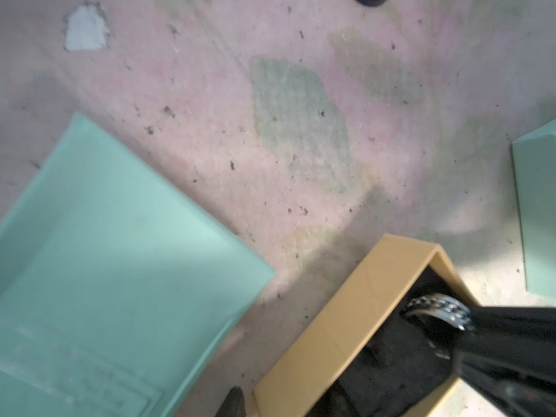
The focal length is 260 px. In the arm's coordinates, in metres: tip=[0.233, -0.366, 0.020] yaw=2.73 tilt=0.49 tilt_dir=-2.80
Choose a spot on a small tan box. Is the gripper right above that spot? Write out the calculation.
Small tan box: at (328, 362)
Going straight down, the gripper lands at: (285, 390)
Offset right in the image ~ 0.008 m
Offset up in the image ~ 0.017 m
Image right, in the arm's axes = (cos(yaw), sin(yaw)) = (cos(2.73), sin(2.73)) = (-0.916, 0.400)
Image up, in the arm's axes = (-sin(yaw), cos(yaw)) = (-0.400, -0.916)
Move = offset right * image right + offset up * image up = 0.008 * (-0.916, 0.400) + 0.017 * (-0.400, -0.916) = (-0.014, -0.012) m
Goal = tip + move = (0.233, -0.366) + (-0.014, -0.012) = (0.219, -0.378) m
Distance to move = sqrt((-0.014)**2 + (-0.012)**2) = 0.018 m
Lined up (within 0.02 m)? 0.018 < 0.02, so yes
